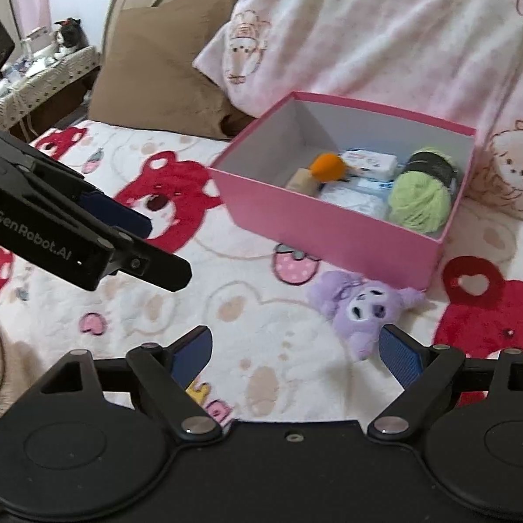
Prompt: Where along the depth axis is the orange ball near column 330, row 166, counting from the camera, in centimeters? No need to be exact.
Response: 42 centimeters or so.

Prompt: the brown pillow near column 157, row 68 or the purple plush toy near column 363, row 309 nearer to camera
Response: The purple plush toy is closest.

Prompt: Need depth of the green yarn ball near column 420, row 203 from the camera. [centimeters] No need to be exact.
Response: About 35 centimeters from the camera.

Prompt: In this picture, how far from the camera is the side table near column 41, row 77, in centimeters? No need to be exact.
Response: The depth is 96 centimeters.

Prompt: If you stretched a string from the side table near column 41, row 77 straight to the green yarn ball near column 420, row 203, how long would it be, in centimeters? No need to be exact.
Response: My estimate is 159 centimeters.

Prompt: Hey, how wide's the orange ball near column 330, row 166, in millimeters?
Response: The orange ball near column 330, row 166: about 46 millimeters.

